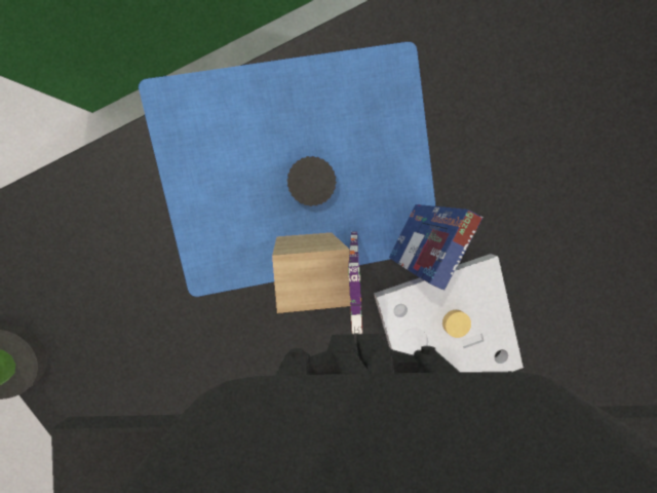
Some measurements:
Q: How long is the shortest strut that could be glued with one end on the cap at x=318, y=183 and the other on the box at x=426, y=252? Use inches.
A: 4
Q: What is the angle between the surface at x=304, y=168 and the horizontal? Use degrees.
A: 0
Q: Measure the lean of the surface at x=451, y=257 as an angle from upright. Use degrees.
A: 89
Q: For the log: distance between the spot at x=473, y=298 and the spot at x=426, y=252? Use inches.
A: 6
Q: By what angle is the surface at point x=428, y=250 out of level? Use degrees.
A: 90
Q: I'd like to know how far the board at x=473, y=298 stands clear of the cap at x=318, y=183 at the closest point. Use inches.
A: 6
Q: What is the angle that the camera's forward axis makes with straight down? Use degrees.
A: 11
